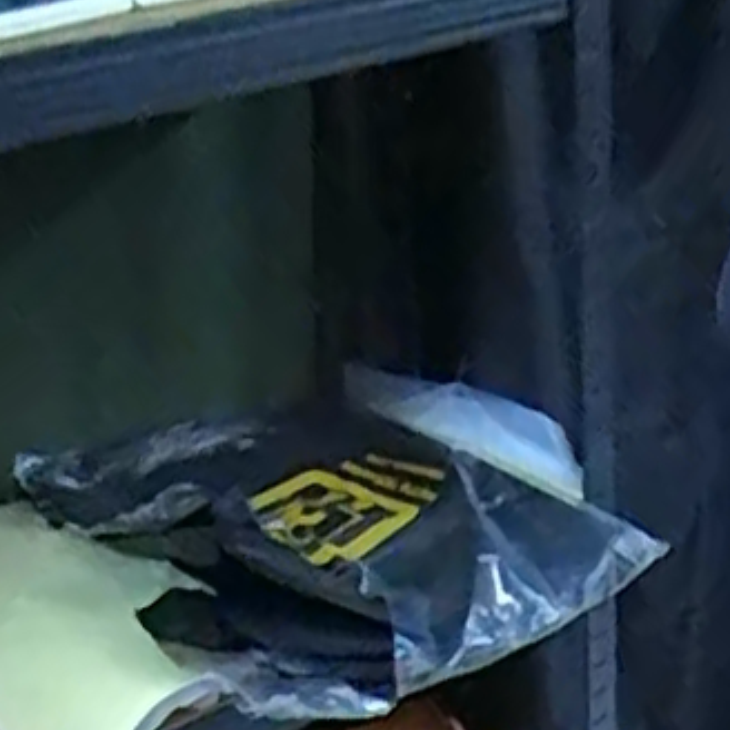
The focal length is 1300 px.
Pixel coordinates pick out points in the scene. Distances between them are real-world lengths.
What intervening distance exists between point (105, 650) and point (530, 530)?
1.080 ft

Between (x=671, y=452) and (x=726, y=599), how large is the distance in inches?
6.36

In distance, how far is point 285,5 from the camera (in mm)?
760

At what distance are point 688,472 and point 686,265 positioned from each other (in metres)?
0.180

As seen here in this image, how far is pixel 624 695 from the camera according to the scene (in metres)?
1.125

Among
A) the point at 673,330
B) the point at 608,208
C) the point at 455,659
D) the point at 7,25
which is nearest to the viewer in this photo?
the point at 7,25

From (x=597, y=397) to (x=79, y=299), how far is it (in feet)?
1.430

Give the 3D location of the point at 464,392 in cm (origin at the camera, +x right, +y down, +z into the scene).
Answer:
(8.8, 2.5, 115.6)

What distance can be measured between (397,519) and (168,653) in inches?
10.15

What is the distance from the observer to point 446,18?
2.748 feet

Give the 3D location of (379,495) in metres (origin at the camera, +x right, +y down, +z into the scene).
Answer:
(0.011, 0.104, 1.036)

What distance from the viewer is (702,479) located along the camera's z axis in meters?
1.119

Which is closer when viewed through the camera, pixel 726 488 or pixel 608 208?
pixel 608 208

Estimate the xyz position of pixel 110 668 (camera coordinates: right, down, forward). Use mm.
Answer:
(-166, 198, 838)

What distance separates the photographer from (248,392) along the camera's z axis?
1203 millimetres

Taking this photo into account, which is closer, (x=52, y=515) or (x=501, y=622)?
(x=501, y=622)

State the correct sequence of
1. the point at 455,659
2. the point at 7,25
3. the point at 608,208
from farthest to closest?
the point at 608,208
the point at 455,659
the point at 7,25

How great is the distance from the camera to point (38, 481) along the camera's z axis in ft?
3.448

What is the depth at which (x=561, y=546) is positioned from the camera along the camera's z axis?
3.159ft

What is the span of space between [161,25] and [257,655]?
0.381 m

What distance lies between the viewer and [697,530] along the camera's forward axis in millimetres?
1125

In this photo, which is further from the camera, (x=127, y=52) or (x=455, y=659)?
(x=455, y=659)

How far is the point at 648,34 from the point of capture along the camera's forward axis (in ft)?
3.047
